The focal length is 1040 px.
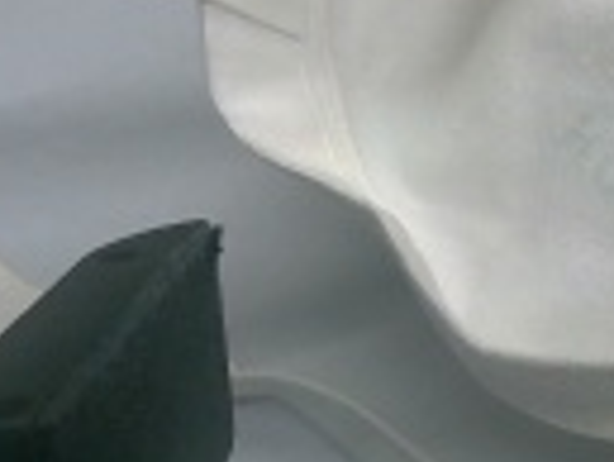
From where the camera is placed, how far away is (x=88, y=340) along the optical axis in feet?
0.28

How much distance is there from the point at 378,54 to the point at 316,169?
48 millimetres

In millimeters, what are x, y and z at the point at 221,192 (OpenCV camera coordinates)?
(-21, -10, 286)

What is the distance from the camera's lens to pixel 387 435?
0.710ft

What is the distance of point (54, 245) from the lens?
0.27m

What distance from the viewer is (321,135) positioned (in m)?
0.22

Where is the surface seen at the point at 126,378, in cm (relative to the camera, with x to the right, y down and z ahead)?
(-1.4, 1.2, 8.4)

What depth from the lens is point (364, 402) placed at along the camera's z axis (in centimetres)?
23.6

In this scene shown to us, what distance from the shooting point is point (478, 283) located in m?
0.19

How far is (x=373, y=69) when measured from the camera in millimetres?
238

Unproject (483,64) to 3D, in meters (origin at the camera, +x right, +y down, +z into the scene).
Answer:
(0.038, -0.036, 0.222)

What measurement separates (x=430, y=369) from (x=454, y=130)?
0.191 ft

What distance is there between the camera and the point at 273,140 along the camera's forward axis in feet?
0.68

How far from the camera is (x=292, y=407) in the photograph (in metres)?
0.23
